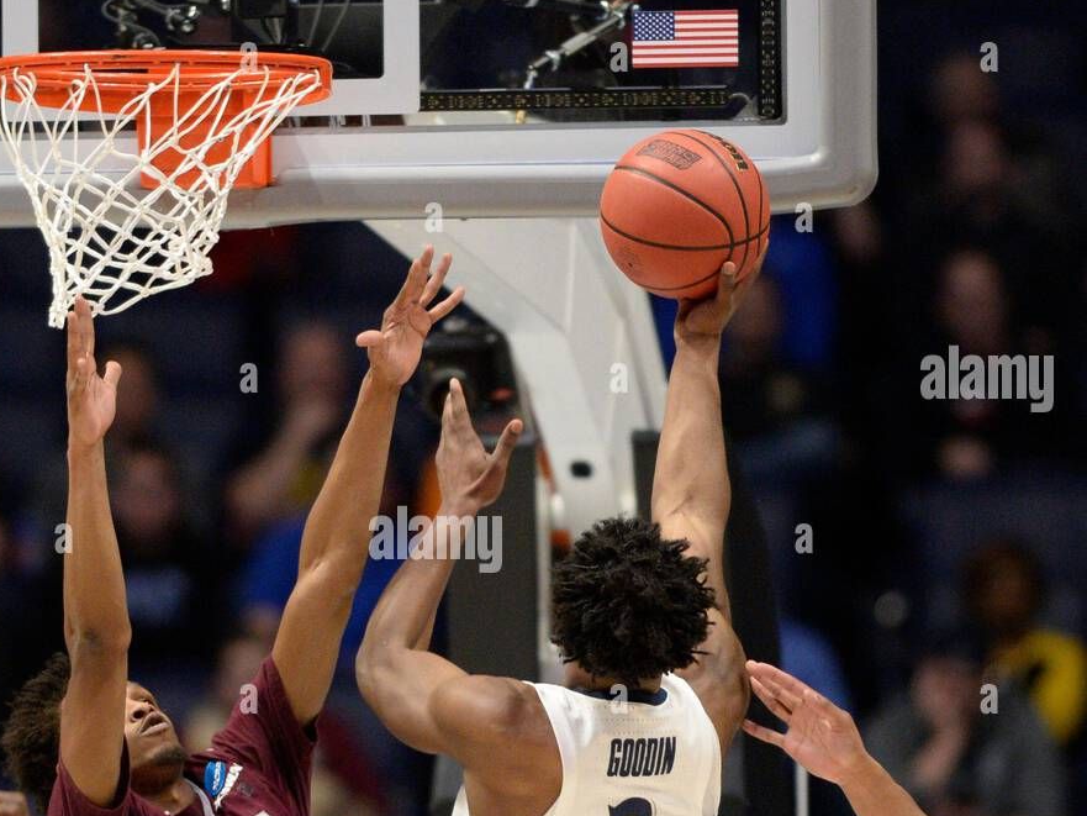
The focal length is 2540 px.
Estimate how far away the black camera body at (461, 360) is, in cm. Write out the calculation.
Endpoints: (474, 314), (474, 417)
Physical span: about 19.6 cm
Apparent span = 417 - 314 = 103 px
Depth = focal length * physical span / apparent span = 2540 * 19.6 / 103 = 483.3 cm
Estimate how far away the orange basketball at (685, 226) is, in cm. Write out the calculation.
Endpoints: (685, 129), (685, 302)
Physical span: about 27.5 cm
Apparent span = 302 - 129 = 173 px
Depth = focal length * physical span / apparent span = 2540 * 27.5 / 173 = 403.8 cm
